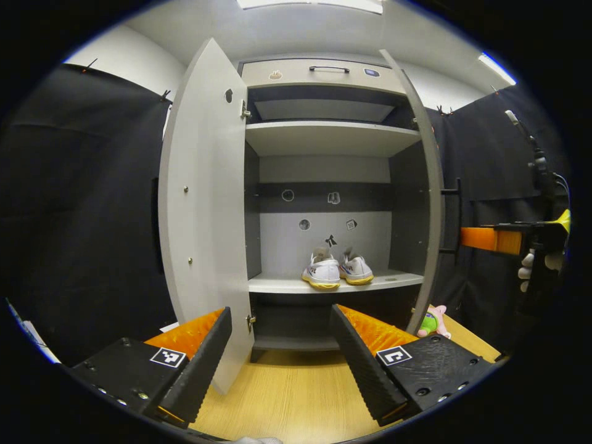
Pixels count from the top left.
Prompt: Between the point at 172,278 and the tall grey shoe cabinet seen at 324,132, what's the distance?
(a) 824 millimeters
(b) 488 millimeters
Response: (b)

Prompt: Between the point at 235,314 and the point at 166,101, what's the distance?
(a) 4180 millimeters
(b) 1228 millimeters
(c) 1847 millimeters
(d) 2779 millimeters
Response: (b)

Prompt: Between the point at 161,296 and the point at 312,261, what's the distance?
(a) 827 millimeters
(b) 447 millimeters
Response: (a)

